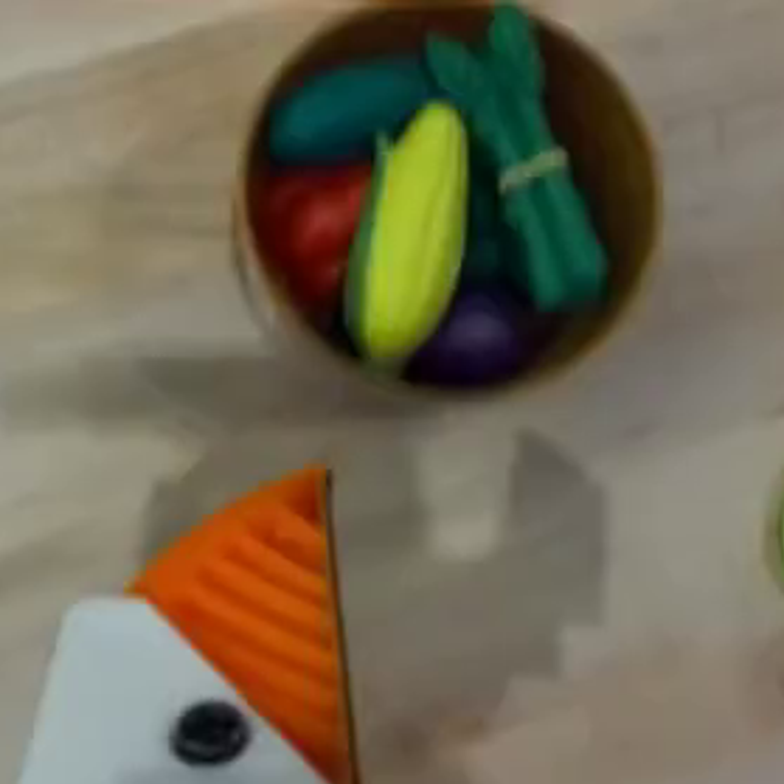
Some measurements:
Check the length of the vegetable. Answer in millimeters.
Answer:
96
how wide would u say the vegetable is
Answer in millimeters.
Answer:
38
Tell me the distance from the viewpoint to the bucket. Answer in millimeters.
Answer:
379
